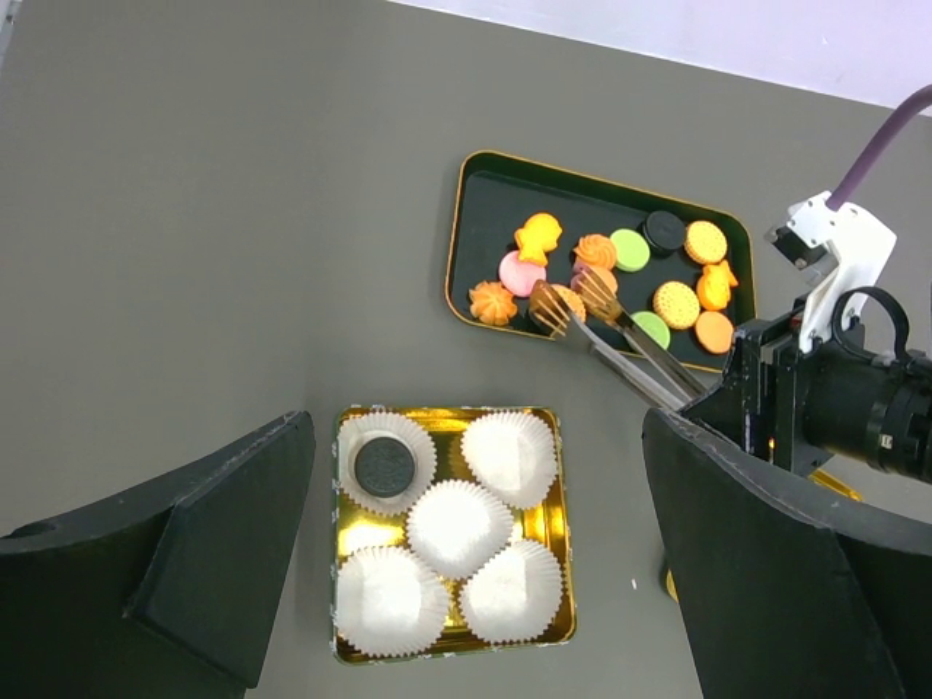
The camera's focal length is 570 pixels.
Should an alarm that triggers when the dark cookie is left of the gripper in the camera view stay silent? No.
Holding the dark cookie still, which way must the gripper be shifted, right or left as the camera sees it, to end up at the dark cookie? Left.
